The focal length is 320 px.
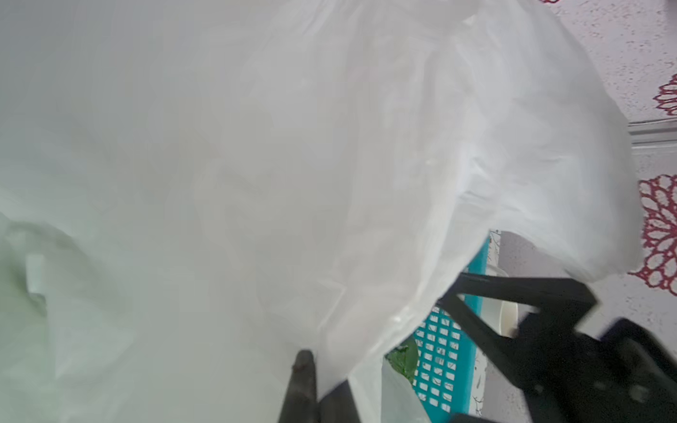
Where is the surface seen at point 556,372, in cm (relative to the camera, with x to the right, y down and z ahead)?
(11.5, 7.8, 18.2)

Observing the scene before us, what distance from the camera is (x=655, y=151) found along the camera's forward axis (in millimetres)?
651

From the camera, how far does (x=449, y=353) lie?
0.394 metres

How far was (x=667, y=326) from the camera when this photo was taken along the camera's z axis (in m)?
0.594

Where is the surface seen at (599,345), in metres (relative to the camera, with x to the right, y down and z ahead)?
(0.130, 0.061, 0.172)

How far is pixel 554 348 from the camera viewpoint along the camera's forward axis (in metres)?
0.177

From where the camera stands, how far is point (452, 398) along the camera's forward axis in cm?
37.7

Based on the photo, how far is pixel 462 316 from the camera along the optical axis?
0.571ft

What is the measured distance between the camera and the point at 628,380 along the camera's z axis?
0.161m

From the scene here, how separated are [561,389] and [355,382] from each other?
0.440ft

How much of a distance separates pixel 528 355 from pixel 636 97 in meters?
0.640

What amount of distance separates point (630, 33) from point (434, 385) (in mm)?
535

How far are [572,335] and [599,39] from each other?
51.5cm

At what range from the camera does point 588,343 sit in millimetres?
173

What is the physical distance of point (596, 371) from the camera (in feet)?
0.558

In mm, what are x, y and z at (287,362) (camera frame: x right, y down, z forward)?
(-24, 66, 156)
